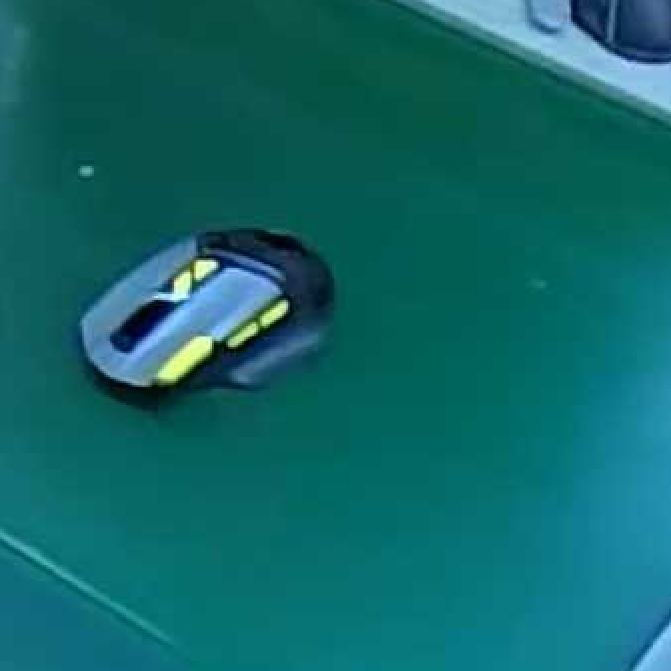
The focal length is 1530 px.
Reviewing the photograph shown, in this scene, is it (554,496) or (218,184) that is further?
(218,184)

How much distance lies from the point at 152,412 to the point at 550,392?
0.561 feet

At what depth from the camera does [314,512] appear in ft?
2.04

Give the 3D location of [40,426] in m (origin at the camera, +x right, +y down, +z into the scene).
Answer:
(-0.125, 0.039, 0.646)

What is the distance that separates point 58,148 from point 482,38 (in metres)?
0.23

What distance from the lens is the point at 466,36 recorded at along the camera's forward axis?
827 millimetres

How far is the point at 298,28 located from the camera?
822 millimetres

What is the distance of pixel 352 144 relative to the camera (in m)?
0.75

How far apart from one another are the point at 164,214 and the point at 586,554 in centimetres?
25.5

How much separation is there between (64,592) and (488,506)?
6.86 inches

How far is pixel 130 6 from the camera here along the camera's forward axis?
2.771 feet

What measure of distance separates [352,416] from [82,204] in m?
0.18

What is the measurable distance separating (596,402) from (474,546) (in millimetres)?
93

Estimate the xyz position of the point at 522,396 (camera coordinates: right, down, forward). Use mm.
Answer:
(80, 26, 659)

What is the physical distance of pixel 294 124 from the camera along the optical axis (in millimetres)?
764

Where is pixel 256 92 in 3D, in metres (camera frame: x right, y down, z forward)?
(-0.040, -0.122, 0.784)

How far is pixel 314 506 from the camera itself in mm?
625

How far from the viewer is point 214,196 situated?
720mm

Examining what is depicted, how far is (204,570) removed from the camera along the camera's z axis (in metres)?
0.60

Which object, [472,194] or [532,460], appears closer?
[532,460]

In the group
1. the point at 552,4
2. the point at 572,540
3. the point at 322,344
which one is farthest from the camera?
the point at 552,4

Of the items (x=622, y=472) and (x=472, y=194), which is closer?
(x=622, y=472)

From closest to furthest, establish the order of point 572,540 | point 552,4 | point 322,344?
point 572,540 < point 322,344 < point 552,4
